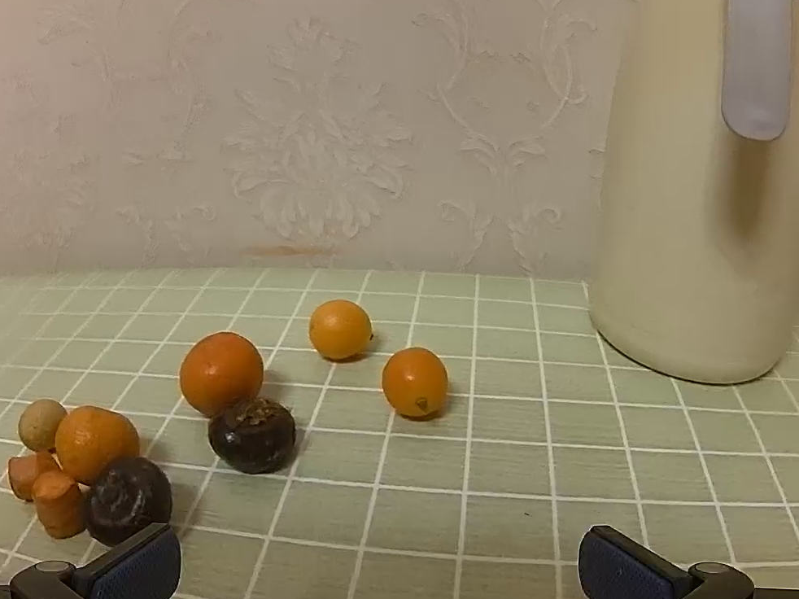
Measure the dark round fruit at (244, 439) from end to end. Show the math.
Real size: about 3.8 cm
Opposite edges: (212, 449), (294, 425)
Apparent size = sqrt((294 - 212)^2 + (449 - 425)^2) = 85 px
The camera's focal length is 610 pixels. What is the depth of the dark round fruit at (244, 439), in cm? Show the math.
Depth = focal length * real size / apparent size = 610 * 3.8 / 85 = 27.3 cm
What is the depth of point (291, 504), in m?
0.25
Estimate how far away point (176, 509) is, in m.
0.25
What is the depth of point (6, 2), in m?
0.36
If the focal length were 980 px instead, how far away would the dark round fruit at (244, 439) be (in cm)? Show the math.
Depth = focal length * real size / apparent size = 980 * 3.8 / 85 = 43.8 cm
